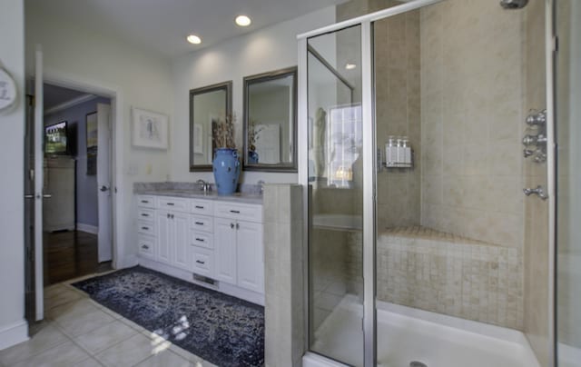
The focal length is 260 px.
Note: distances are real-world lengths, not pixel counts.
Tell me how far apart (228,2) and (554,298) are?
3067 millimetres

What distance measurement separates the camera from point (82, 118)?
16.1ft

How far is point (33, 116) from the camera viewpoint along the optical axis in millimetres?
1971

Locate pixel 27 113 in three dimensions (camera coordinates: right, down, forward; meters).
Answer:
(-2.01, -0.54, 1.98)

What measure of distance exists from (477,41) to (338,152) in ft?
4.54

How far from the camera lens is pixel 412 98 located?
2406 millimetres

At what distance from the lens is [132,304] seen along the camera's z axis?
218 centimetres

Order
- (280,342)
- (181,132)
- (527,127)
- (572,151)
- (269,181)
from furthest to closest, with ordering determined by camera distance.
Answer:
(181,132)
(269,181)
(527,127)
(280,342)
(572,151)

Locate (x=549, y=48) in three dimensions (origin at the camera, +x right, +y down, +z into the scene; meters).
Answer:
(1.19, -0.62, 1.19)

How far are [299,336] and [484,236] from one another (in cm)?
153

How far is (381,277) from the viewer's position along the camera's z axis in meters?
2.10

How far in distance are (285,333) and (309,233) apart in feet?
1.82

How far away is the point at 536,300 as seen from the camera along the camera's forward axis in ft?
4.70

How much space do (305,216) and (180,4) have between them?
2346 millimetres

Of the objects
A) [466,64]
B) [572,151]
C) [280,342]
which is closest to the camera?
[572,151]

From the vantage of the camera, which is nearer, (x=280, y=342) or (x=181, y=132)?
(x=280, y=342)

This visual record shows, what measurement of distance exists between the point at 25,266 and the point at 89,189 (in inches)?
143

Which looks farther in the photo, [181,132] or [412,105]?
[181,132]

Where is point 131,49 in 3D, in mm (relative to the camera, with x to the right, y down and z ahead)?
(-1948, -1638, 3158)

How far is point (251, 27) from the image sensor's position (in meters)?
2.79

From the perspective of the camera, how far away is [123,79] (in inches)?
122

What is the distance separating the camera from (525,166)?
173 centimetres

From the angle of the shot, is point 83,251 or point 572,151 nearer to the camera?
point 572,151
